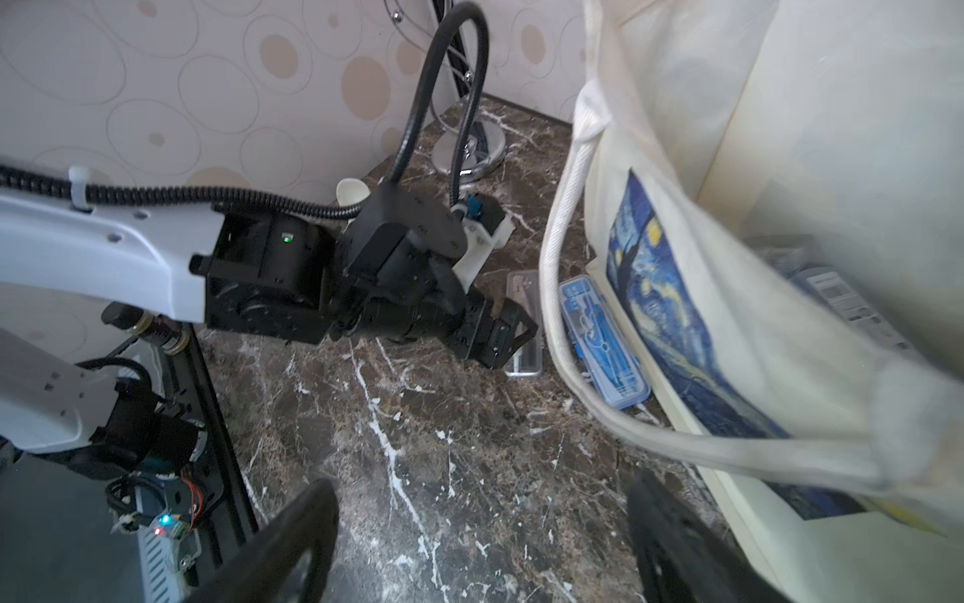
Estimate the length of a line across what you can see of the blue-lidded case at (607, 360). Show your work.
Actual span ≈ 15.5 cm
Opposite edges: (566, 281), (631, 405)
Span in pixels = √((631 − 566)² + (405 − 281)²) = 140 px
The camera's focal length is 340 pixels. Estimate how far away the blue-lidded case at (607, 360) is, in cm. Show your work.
Depth = focal length × actual span ÷ span in pixels = 340 × 15.5 ÷ 140 = 37.6 cm
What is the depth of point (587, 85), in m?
0.188
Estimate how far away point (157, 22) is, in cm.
45.6
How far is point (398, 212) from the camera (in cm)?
21.5
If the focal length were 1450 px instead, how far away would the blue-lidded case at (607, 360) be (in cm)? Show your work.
Depth = focal length × actual span ÷ span in pixels = 1450 × 15.5 ÷ 140 = 160.5 cm
